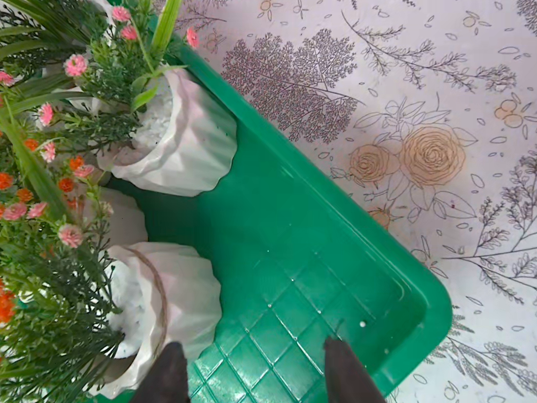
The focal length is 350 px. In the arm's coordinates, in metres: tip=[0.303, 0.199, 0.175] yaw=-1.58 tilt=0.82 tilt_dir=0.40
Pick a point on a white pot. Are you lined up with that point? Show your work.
White pot: at (188, 161)
Going straight down, the gripper lands at: (347, 309)
Offset right in the picture ~ -0.097 m
Offset up in the picture ~ 0.093 m
Picture right, in the arm's axes = (cos(yaw), sin(yaw)) = (cos(-1.58), sin(-1.58)) = (-0.009, -1.000)
Picture up, in the arm's axes = (-sin(yaw), cos(yaw)) = (1.000, -0.009)
Move = offset right * picture right + offset up * picture up = -0.097 * (-0.009, -1.000) + 0.093 * (1.000, -0.009) = (0.094, 0.096) m
New position = tip + move = (0.303, 0.199) + (0.094, 0.096) = (0.397, 0.295) m
Distance to move = sqrt(0.094**2 + 0.096**2) = 0.134 m
Lined up (within 0.02 m)? 0.134 >= 0.02, so no
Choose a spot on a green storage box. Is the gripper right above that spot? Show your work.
Green storage box: at (315, 275)
Going straight down, the gripper lands at: (347, 309)
Offset right in the picture ~ -0.021 m
Offset up in the picture ~ 0.021 m
Picture right, in the arm's axes = (cos(yaw), sin(yaw)) = (cos(-1.58), sin(-1.58)) = (-0.009, -1.000)
Picture up, in the arm's axes = (-sin(yaw), cos(yaw)) = (1.000, -0.009)
Move = offset right * picture right + offset up * picture up = -0.021 * (-0.009, -1.000) + 0.021 * (1.000, -0.009) = (0.021, 0.021) m
New position = tip + move = (0.303, 0.199) + (0.021, 0.021) = (0.324, 0.220) m
Distance to move = sqrt(0.021**2 + 0.021**2) = 0.030 m
Lined up (within 0.02 m)? 0.030 >= 0.02, so no
